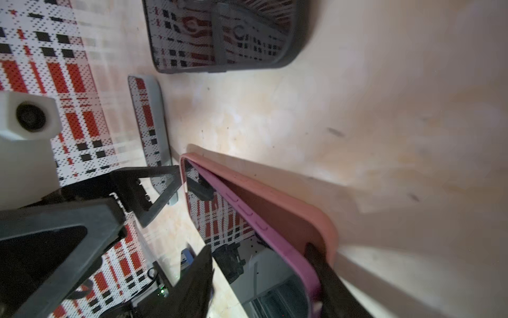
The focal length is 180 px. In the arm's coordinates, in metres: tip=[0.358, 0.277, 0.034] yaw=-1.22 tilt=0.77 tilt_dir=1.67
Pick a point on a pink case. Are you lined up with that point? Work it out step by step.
Pink case: at (277, 198)
Going straight down, the gripper lands at: (281, 232)
Offset right in the image ≈ 0.001 m
Offset up in the image ≈ 0.025 m
Image right, in the arm's axes = (cos(yaw), sin(yaw)) = (cos(-1.22), sin(-1.22)) = (0.344, -0.939)
Image up, in the arm's axes = (-sin(yaw), cos(yaw)) = (0.939, 0.344)
Move = offset right · image right + offset up · image up = 0.001 · (0.344, -0.939) + 0.025 · (0.939, 0.344) = (0.024, 0.008) m
Goal = tip + move = (0.358, 0.277) + (0.024, 0.008) = (0.382, 0.285) m
Distance to move = √(0.024² + 0.008²) = 0.025 m
Lined up (within 0.02 m)? 0.025 ≥ 0.02, so no
